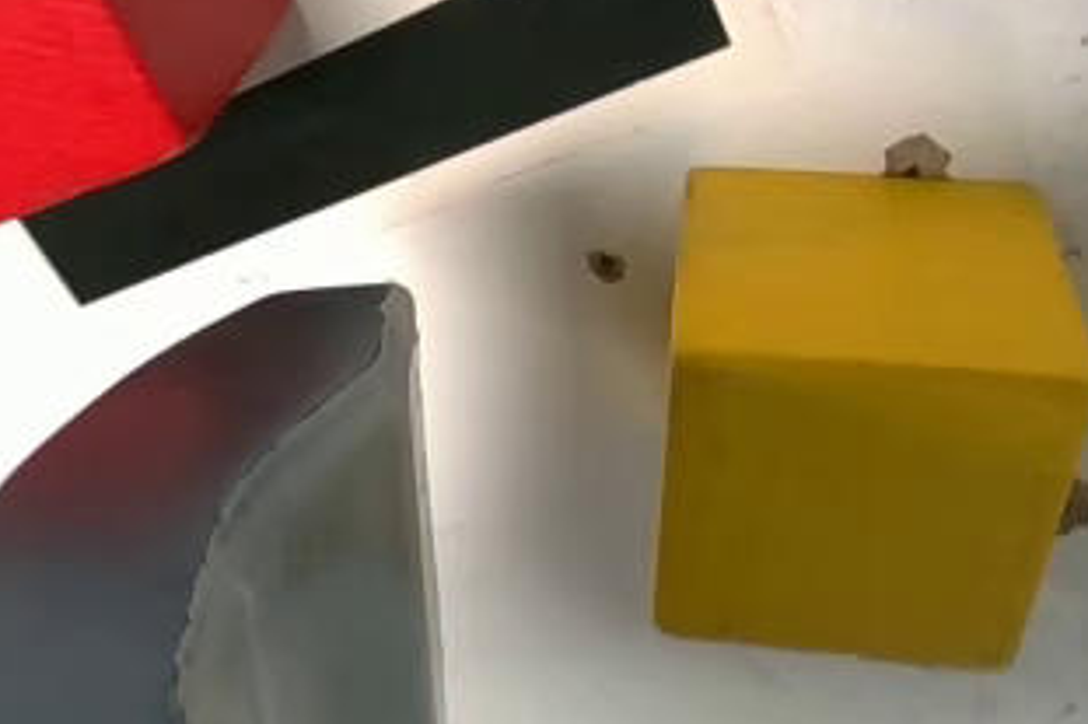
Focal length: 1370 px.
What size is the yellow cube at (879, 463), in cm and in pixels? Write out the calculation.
Physical size ≈ 5.4 cm
Edge pixels: (867, 656), (898, 178)
Apparent size = √((898 − 867)² + (656 − 178)²) = 479 px
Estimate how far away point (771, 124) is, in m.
0.159
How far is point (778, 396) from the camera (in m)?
0.133
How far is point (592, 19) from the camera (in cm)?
15.6
